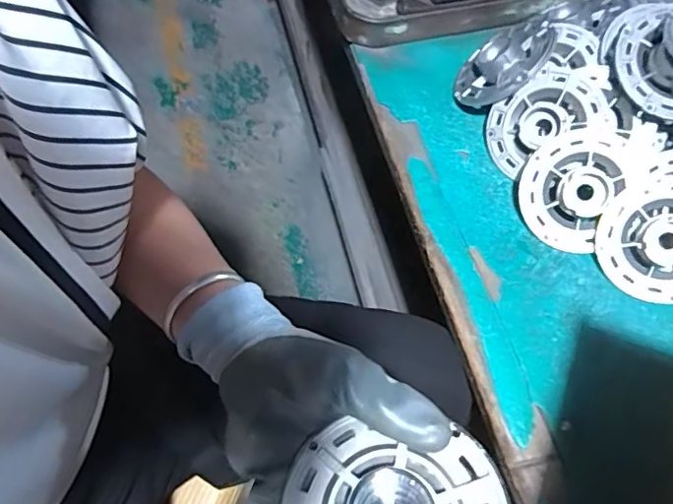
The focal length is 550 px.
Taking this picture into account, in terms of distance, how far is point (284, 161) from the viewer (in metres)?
1.411

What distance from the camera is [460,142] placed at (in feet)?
1.899

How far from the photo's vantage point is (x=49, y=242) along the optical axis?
0.889ft

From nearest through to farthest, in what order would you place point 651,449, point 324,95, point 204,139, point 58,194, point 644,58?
point 58,194
point 651,449
point 644,58
point 324,95
point 204,139

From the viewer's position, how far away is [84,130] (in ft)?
0.822

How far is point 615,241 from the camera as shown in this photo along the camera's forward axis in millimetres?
504

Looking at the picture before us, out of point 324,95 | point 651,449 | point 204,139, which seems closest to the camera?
point 651,449

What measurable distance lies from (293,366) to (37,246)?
140 millimetres

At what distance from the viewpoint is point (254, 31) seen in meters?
1.632

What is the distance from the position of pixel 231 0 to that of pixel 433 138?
134.7 centimetres

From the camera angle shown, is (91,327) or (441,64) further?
(441,64)

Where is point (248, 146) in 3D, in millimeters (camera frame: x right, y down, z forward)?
(-229, -275, 1439)

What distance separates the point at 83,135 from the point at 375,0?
1.507 ft

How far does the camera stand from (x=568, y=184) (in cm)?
50.6

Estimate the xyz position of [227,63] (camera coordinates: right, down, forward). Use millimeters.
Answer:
(-308, -534, 1566)

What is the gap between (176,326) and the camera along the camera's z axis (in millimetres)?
341

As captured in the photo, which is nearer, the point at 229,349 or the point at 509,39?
the point at 229,349

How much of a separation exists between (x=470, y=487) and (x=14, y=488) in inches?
9.54

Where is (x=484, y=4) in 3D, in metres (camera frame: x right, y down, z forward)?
(0.166, -0.278, 0.620)

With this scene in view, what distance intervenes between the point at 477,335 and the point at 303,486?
25.3 cm

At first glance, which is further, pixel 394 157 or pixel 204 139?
pixel 204 139

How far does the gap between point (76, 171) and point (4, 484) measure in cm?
17.1

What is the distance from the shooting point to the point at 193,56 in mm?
1583
